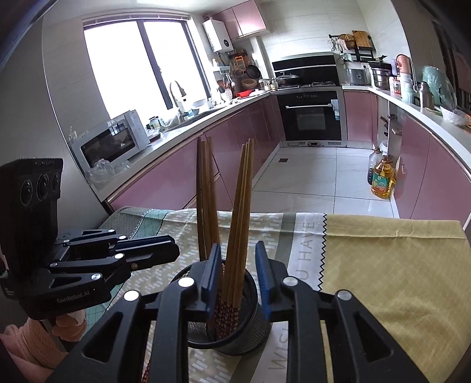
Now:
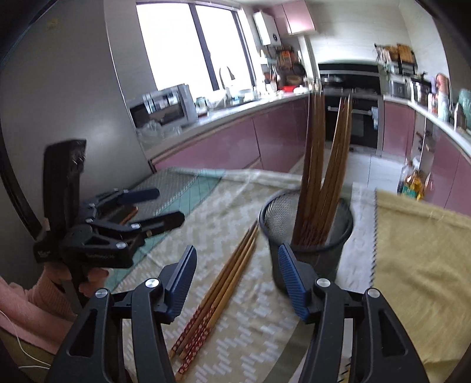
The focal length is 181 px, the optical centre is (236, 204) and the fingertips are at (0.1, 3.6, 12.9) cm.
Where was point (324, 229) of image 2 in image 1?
[234, 302]
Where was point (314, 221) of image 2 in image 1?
[223, 292]
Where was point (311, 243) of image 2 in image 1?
[223, 327]
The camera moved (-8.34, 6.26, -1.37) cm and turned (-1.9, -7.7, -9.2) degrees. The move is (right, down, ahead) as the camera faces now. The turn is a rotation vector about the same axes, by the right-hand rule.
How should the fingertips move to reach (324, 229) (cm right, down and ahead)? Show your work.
In image 1: (234, 302)
Lens distortion: too large to triangulate
Depth by eye ≈ 16.2 cm
Right of the camera ≈ 8.6 cm
Down from the camera ≈ 2.5 cm
Offset = (right, down, depth) - fingertips = (8.6, 2.5, 16.2) - (0.1, 3.6, 12.9) = (8.5, -1.1, 3.3) cm
Is that point where the fingertips would close? no
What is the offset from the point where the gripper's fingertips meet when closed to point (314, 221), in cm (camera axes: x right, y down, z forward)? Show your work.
In image 1: (223, 292)
Lens distortion: too large to triangulate
Depth by eye ≈ 16.9 cm
Right of the camera ≈ 7.8 cm
Down from the camera ≈ 1.7 cm
Offset = (right, down, depth) - fingertips = (7.8, 1.7, 16.9) - (0.1, 3.6, 12.9) = (7.7, -1.9, 4.0) cm
Is that point where the fingertips would close? no
